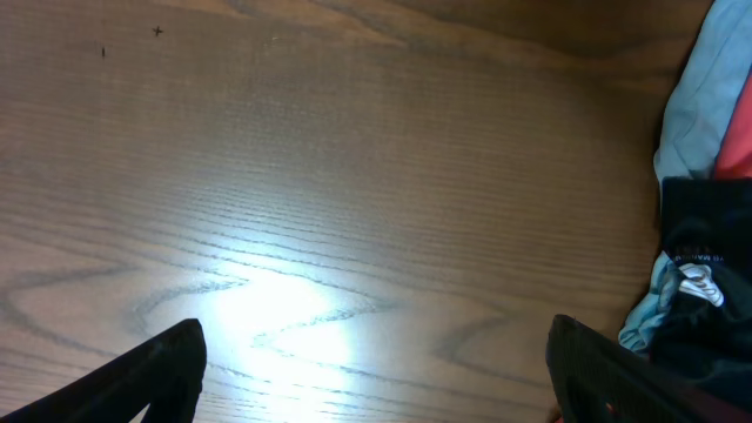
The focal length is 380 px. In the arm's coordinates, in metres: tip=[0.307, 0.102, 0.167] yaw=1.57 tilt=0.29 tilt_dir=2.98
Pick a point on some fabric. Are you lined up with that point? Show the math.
Fabric: pixel (700, 347)
Where the gripper would land: (361, 223)
Error right in the picture ≈ 0.234 m
Error up in the picture ≈ -0.081 m
Picture right, in the arm's axes = (cos(yaw), sin(yaw)) = (cos(1.57), sin(1.57)) = (0.001, 1.000)
Picture up, in the arm's axes = (-sin(yaw), cos(yaw)) = (-1.000, 0.001)
Move = error right × picture right + error up × picture up = 0.234 × (0.001, 1.000) + (-0.081) × (-1.000, 0.001) = (0.081, 0.234) m
Goal = tip + move = (0.307, 0.102) + (0.081, 0.234) = (0.388, 0.336) m
Length of the move = √(0.081² + 0.234²) = 0.248 m
Lined up (within 0.02 m)? 0.248 ≥ 0.02, so no
